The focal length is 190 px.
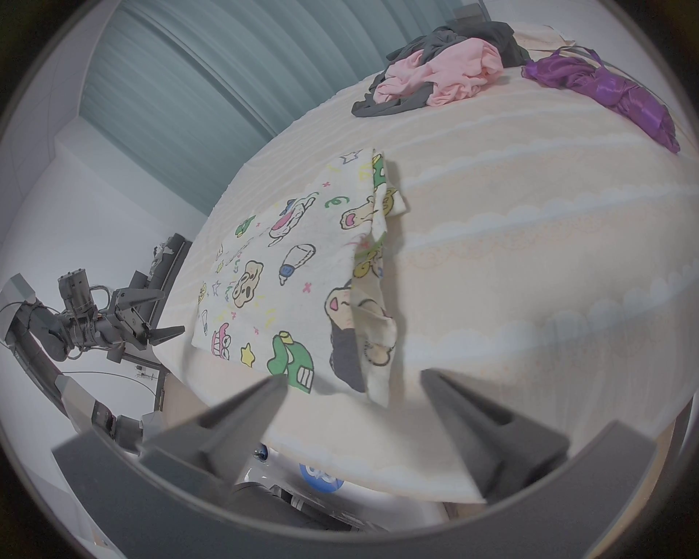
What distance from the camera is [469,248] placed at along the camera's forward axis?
11.0cm

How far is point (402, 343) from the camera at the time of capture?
0.355ft

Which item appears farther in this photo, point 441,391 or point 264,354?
point 264,354

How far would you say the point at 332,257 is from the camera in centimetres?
12.4

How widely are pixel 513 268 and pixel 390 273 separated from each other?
82mm

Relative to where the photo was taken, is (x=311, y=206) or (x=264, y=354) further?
(x=311, y=206)

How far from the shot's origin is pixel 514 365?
0.070m

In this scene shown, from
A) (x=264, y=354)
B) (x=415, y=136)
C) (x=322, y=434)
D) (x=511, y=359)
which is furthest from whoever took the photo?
(x=415, y=136)

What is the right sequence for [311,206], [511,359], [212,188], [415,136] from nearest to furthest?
[511,359] < [311,206] < [415,136] < [212,188]

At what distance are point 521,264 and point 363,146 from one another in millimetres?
267

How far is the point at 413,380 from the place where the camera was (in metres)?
0.095

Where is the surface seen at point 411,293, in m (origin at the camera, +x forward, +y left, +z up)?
(0.119, -0.041, -0.008)

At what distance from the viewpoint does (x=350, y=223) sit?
0.483 feet

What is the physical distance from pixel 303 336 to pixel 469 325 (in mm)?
98

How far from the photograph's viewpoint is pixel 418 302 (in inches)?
4.49

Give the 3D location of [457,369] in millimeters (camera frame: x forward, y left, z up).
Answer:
(86, -57, -47)

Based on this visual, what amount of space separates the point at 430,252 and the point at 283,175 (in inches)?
16.26

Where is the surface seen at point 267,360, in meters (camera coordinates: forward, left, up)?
(0.131, 0.062, -0.061)

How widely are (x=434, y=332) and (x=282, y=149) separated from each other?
2.585ft

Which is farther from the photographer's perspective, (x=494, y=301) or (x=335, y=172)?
(x=335, y=172)

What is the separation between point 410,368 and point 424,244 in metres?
0.085

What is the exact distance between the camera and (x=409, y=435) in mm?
82

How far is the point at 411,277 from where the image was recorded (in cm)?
12.4
